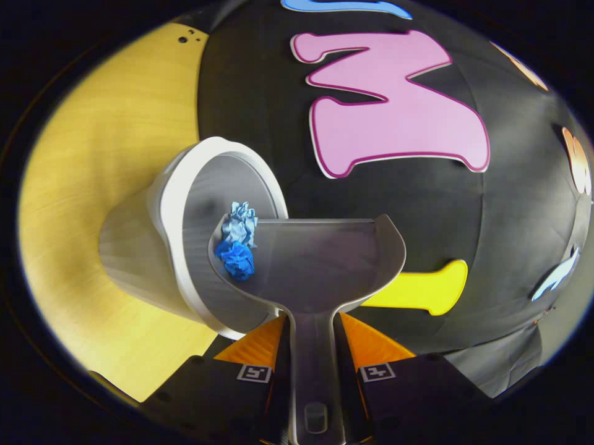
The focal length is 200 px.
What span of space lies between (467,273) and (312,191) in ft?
1.101

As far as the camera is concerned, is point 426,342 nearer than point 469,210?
No

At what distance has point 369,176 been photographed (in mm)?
277

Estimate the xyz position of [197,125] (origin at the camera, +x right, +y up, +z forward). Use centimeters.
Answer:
(-23.7, 26.0, 37.0)

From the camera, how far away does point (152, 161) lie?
0.870 ft

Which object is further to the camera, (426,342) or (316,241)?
(426,342)

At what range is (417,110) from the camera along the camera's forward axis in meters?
0.208

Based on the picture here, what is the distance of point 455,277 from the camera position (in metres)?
0.261

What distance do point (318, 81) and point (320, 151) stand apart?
145 mm

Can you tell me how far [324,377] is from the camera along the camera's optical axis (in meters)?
0.067

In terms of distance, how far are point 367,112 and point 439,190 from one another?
17.4cm

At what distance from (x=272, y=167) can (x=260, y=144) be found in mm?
54

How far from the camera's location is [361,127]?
0.253 metres

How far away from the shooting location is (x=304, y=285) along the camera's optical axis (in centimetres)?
18.3

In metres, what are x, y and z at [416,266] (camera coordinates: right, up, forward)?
(0.208, -0.087, 0.292)

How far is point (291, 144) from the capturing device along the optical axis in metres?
0.303

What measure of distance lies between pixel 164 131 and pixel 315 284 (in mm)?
404

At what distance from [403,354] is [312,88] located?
1.238 feet

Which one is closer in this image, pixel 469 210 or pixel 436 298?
pixel 469 210

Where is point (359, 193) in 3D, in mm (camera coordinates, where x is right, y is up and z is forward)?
(96, 52, 292)

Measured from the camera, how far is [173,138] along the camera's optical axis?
12.23 inches
